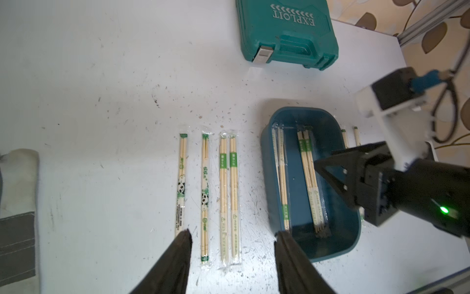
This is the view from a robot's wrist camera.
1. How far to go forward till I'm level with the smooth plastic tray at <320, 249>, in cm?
11 cm
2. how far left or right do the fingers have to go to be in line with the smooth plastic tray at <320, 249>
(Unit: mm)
Right by 146 mm
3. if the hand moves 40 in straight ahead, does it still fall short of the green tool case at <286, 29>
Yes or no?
No
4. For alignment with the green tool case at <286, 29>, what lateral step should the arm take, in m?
Right by 0.12 m
